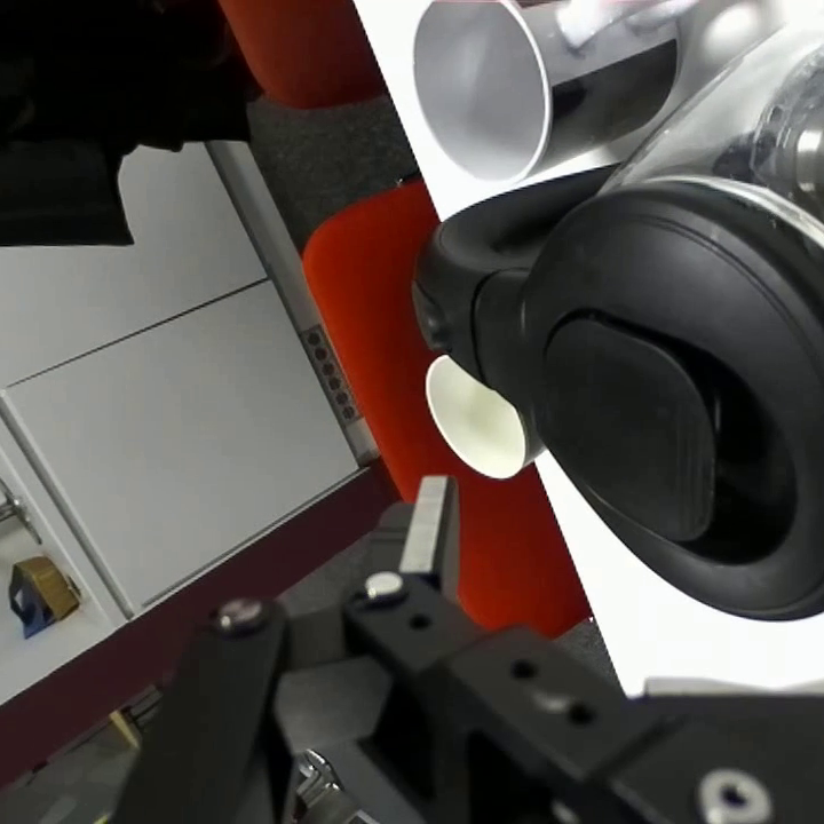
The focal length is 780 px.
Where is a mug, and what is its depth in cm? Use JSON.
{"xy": [546, 76], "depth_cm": 32.3}
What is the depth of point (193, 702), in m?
0.092
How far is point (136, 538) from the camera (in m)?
1.877
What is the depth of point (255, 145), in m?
2.085
